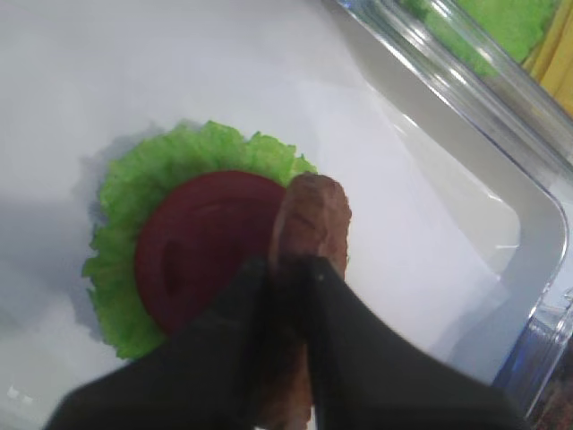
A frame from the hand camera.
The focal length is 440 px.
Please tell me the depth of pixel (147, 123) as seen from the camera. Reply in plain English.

The camera is 0.200 m from pixel (147, 123).

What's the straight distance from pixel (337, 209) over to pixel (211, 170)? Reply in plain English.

About 0.078 m.

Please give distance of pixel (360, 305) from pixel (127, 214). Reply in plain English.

~0.123 m

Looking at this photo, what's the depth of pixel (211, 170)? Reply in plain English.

Close to 0.194 m.

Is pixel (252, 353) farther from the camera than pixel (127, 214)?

no

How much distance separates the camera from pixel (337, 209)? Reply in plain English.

0.136 m from the camera.

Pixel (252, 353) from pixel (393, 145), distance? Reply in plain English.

I get 0.181 m.

